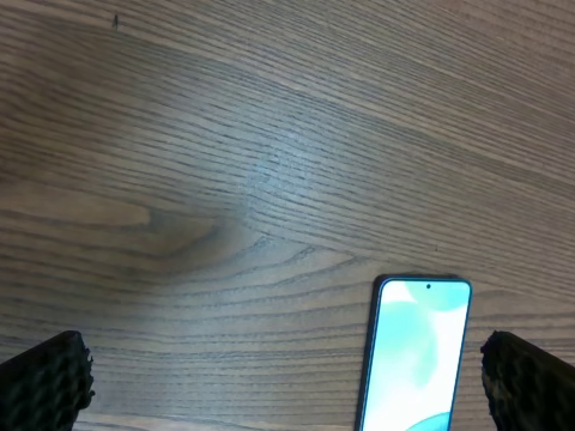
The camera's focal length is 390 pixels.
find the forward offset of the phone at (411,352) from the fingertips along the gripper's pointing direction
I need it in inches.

~5.1 inches

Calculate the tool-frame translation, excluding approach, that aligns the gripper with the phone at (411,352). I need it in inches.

3.7 inches to the right, 5.1 inches down

